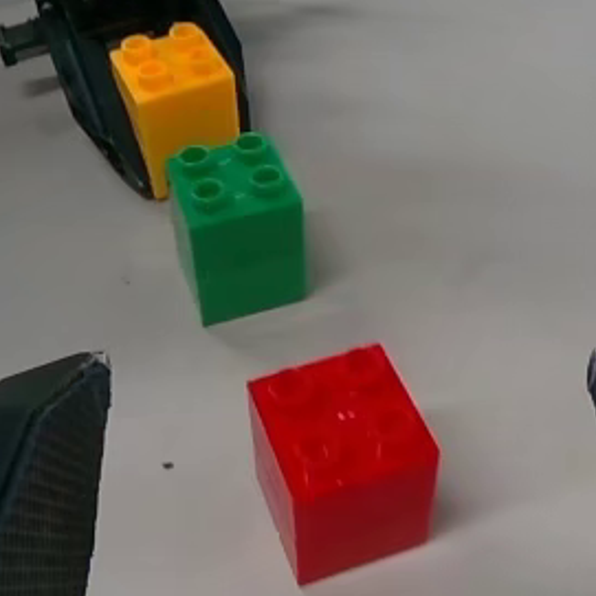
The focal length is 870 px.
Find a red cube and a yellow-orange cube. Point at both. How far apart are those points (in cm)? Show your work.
Red cube: pixel (346, 445), depth ≈ 16.8 cm
Yellow-orange cube: pixel (174, 78), depth ≈ 24.8 cm
Gap across the image ≈ 9.9 cm
Depth gap = 24.8 - 16.8 = 8.0 cm
Total distance = sqrt(gap across the image^2 + depth gap^2) = sqrt(9.9^2 + 8.0^2) = 12.7 cm
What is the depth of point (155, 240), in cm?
26.5
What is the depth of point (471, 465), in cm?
20.4
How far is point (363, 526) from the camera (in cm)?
17.6
